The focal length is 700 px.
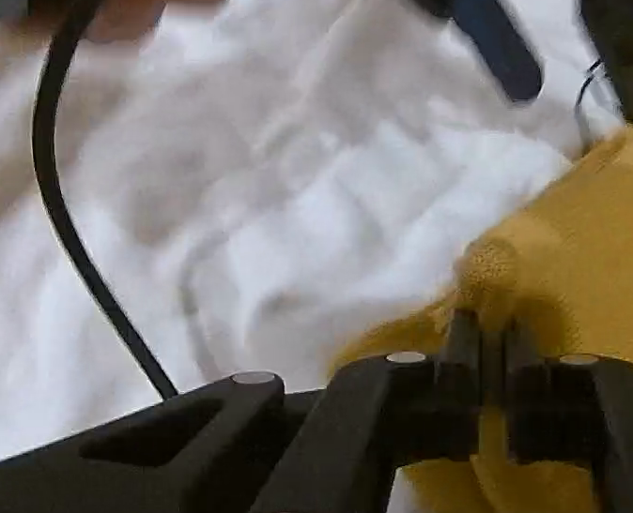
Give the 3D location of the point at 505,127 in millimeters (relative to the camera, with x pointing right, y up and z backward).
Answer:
(70, 48, -251)

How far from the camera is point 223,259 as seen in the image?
223 millimetres

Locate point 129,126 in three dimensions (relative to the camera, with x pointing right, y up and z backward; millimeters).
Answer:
(-78, 50, -277)

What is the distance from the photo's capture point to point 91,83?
0.30m

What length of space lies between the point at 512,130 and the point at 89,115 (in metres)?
0.17

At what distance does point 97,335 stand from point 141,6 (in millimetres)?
111

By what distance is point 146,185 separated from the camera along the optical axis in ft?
0.82

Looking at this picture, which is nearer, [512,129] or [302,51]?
[512,129]

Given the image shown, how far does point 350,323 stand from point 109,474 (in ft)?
0.43

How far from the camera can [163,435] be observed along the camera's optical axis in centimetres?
8.4

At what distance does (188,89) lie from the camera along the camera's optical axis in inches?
11.42

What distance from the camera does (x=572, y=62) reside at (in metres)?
0.28

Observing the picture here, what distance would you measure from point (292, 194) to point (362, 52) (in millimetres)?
88

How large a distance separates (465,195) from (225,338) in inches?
3.60

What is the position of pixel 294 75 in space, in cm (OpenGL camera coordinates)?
(-1.1, 7.5, -28.7)

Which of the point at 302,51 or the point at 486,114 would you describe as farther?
the point at 302,51

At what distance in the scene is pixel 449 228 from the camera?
0.22m

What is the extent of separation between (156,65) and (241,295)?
143mm

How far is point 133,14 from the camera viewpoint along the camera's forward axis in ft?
0.41

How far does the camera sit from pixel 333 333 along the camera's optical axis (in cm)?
19.8
